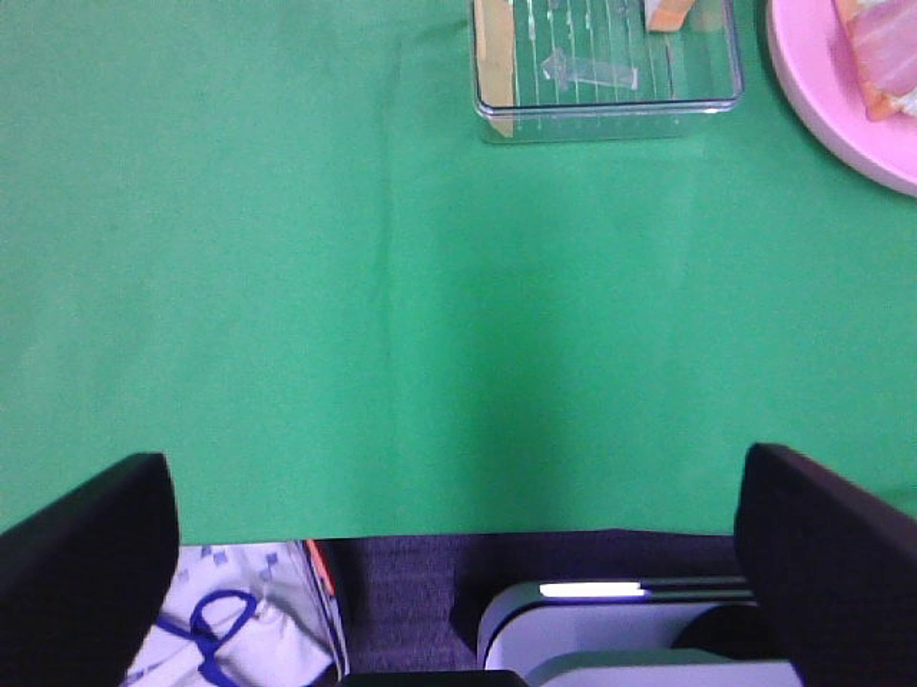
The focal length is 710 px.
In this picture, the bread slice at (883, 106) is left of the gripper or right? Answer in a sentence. With respect to the fingers, the bread slice at (883, 106) is located on the right.
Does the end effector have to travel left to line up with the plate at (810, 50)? no
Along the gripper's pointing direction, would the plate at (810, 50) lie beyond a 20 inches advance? no
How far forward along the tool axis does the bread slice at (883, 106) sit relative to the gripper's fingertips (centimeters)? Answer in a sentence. Along where the gripper points, the separation between its tips and the bread slice at (883, 106) is 29.2 centimeters.
